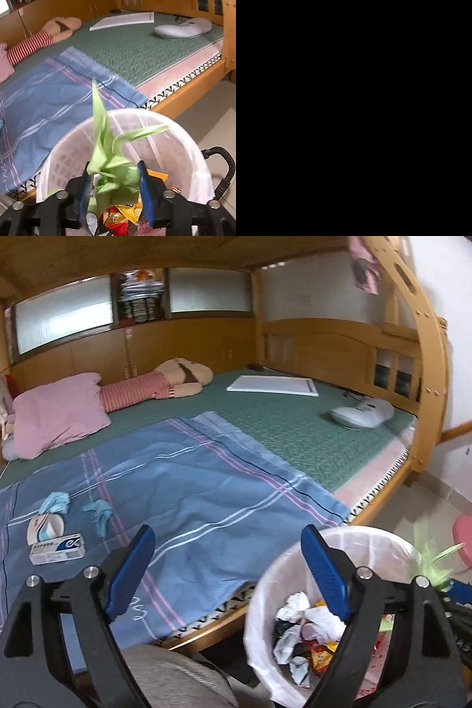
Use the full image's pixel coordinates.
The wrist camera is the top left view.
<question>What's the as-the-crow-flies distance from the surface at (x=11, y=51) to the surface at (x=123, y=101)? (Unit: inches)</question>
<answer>45.4in</answer>
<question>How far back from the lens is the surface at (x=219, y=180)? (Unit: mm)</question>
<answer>508mm</answer>
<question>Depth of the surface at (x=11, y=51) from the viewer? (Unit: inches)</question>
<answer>37.2in</answer>
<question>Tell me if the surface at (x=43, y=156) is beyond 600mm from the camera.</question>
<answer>no</answer>
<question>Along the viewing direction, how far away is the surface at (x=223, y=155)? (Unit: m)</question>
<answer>0.353m</answer>
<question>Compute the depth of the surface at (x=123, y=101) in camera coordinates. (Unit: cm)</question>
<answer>40.2cm</answer>
